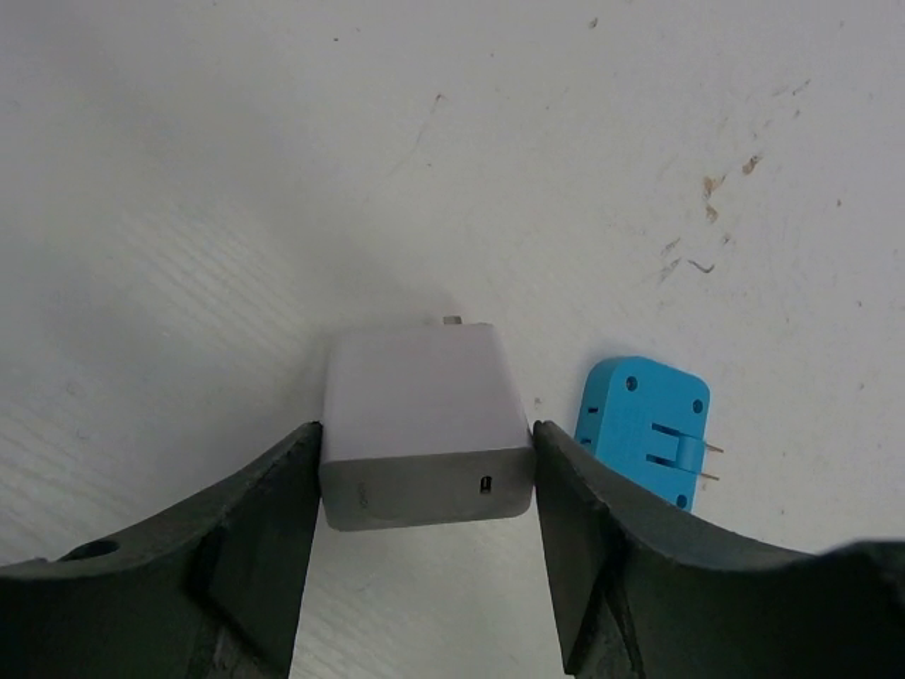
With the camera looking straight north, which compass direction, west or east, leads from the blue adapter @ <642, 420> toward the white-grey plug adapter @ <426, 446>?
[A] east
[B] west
[B] west
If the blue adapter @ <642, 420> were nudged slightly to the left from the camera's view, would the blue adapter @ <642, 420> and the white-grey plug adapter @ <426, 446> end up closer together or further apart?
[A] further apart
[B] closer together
[B] closer together
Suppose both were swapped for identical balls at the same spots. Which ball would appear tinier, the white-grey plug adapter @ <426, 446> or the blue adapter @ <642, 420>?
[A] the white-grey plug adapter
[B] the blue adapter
[B] the blue adapter
